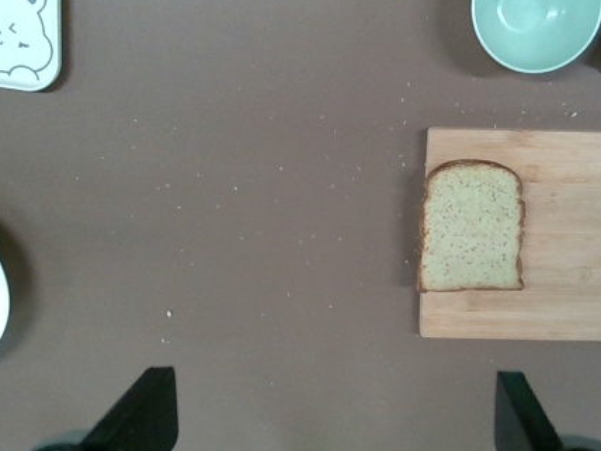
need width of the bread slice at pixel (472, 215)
Approximately 10 cm

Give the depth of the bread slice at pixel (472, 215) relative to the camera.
Approximately 57 cm

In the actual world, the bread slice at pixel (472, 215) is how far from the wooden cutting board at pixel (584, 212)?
Approximately 12 cm

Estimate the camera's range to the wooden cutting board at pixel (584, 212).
Approximately 58 cm

